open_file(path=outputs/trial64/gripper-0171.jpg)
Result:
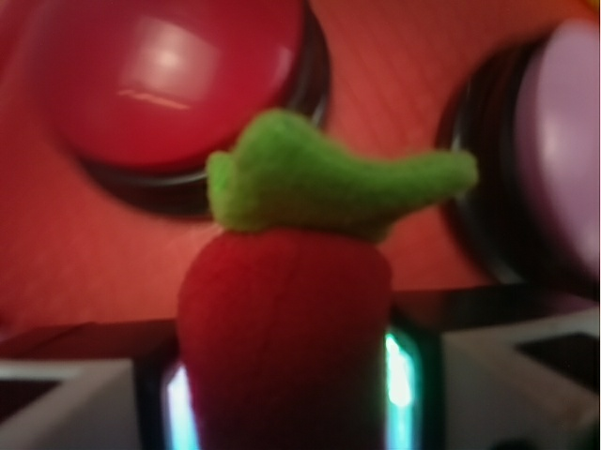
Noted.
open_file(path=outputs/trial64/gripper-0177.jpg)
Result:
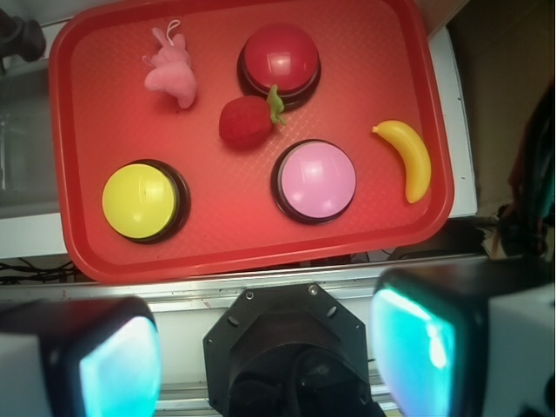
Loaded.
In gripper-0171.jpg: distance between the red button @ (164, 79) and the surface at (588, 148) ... 9.8 cm
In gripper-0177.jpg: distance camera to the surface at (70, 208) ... 29.0 cm
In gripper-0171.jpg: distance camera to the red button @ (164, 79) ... 6.8 cm
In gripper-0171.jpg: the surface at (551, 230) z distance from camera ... 6.9 cm
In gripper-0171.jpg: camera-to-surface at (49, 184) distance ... 11.0 cm
